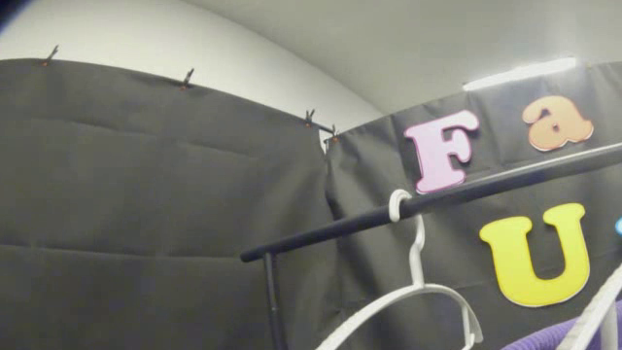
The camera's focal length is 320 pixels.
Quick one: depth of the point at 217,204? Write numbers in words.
Ninety-two centimetres.
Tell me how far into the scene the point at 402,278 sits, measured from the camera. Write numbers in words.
Eighty-six centimetres.
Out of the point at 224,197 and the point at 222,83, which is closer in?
The point at 224,197.
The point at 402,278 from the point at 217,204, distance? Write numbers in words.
Sixty-three centimetres.
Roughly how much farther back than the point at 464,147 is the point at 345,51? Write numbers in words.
One hundred thirty-three centimetres.
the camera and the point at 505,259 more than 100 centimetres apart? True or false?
False.
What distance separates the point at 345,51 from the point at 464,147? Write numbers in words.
One hundred sixty-nine centimetres.
